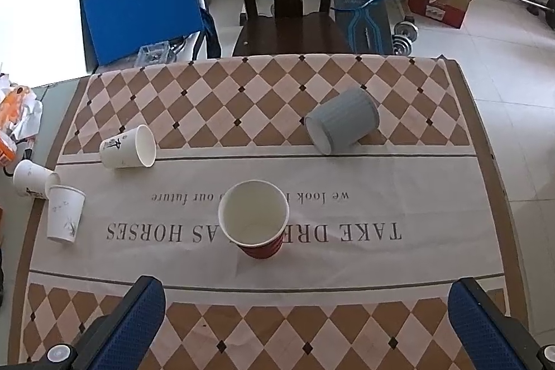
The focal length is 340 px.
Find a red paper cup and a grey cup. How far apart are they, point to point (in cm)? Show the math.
Red paper cup: at (253, 217), depth: about 45.4 cm
Grey cup: at (343, 118), depth: about 53.9 cm
Gap across the image: about 19.6 cm
Depth gap = 53.9 - 45.4 = 8.5 cm
Total distance = sqrt(gap across the image^2 + depth gap^2) = sqrt(19.6^2 + 8.5^2) = 21.4 cm
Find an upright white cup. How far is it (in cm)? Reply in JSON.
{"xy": [63, 212], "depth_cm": 47.7}
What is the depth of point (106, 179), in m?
0.570
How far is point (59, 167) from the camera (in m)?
0.583
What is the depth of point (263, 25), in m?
1.290
